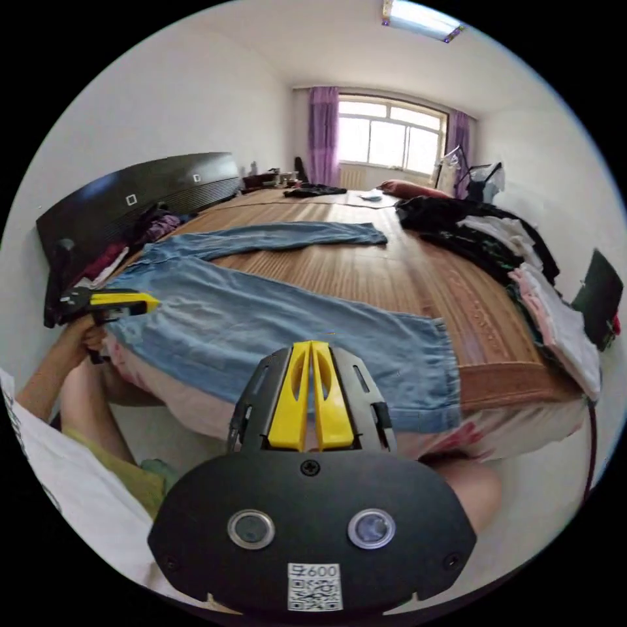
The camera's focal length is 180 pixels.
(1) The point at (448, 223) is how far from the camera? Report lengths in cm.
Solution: 61.7
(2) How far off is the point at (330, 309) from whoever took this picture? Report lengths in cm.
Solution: 36.2
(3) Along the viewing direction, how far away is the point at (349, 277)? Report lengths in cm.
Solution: 45.4
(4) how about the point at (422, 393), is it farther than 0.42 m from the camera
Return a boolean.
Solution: False
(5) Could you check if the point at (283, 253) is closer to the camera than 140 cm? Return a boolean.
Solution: True
